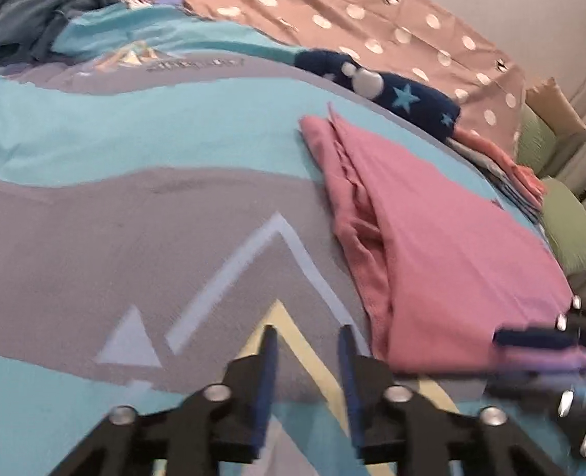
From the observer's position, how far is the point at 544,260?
37.7 cm

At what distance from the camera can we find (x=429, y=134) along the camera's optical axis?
57.2 centimetres

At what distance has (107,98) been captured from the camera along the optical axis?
1.291ft

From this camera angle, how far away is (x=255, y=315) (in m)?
0.151

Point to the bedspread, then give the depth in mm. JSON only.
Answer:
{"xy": [100, 235], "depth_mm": 181}

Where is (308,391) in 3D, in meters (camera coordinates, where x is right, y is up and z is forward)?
(0.006, -0.068, 0.129)

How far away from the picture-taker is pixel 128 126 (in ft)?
1.031

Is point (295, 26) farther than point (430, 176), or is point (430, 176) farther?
point (295, 26)

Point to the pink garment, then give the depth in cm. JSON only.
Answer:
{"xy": [440, 256], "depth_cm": 21.6}

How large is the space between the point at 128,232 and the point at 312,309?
0.123 meters

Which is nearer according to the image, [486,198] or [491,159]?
[486,198]

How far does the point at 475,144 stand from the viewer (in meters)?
0.584

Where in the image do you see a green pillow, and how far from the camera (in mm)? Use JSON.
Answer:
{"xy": [575, 230], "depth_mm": 936}

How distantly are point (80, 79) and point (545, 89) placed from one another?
1.772m

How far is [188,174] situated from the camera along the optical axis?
22.6 cm

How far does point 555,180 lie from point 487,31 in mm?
811

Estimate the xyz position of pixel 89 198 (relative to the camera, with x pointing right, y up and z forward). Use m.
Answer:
(-0.162, 0.033, 0.214)

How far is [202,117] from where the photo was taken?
31.0 cm

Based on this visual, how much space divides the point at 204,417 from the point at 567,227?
148.5 cm

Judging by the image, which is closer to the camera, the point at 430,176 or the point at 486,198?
the point at 430,176
